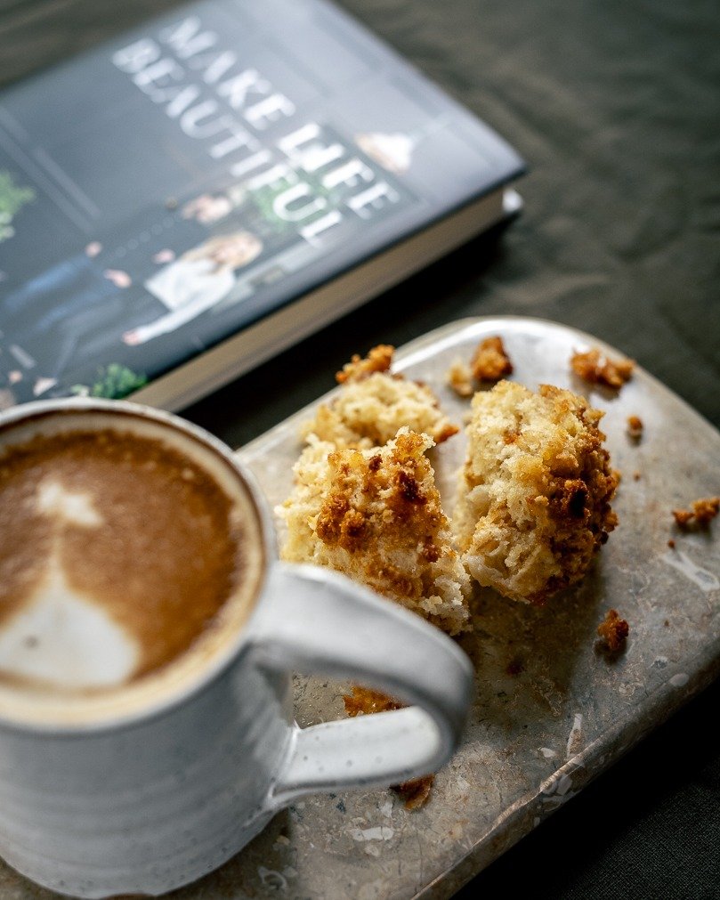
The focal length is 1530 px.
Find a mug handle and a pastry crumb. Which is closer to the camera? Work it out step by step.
Mug handle: at (369, 660), depth ~ 29.6 cm
Pastry crumb: at (602, 368), depth ~ 43.2 cm
Depths: 29.6 < 43.2
Closer: mug handle
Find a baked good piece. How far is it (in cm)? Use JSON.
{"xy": [533, 490], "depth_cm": 37.2}
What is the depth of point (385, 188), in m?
0.480
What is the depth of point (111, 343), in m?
0.444
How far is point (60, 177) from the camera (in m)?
0.481
